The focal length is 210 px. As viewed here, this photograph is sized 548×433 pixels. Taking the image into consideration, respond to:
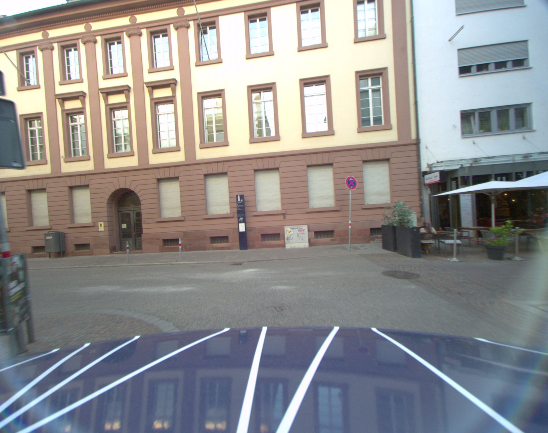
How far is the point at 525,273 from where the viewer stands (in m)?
5.52

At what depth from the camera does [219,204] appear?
37.1 ft

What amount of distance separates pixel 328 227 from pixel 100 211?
41.1ft

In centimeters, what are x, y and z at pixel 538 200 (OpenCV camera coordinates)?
(1277, -76, 1085)

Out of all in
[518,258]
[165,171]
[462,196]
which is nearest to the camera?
[518,258]

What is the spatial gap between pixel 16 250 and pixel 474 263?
71.3 ft

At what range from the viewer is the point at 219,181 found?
11.3 metres

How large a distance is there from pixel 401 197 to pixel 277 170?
20.1 ft

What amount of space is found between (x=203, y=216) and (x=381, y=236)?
9097mm

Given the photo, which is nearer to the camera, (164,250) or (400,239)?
(400,239)

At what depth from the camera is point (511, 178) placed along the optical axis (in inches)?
405

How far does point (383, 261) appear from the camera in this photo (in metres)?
7.31

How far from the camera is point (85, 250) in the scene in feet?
38.6

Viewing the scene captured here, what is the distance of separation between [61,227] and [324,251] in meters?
14.7

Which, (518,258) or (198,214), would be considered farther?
(198,214)

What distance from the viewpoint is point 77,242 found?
11531mm

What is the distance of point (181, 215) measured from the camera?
11.2 metres

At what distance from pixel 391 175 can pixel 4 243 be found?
2212 cm

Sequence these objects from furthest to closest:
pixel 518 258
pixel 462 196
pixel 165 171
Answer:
pixel 165 171
pixel 462 196
pixel 518 258

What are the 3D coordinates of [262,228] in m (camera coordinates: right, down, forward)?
(-0.61, 0.60, 10.90)

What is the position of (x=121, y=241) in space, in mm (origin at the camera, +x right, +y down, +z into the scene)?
(-9008, 1446, 12142)

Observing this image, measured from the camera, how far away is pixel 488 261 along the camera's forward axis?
676 centimetres

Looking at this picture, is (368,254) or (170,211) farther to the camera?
(170,211)
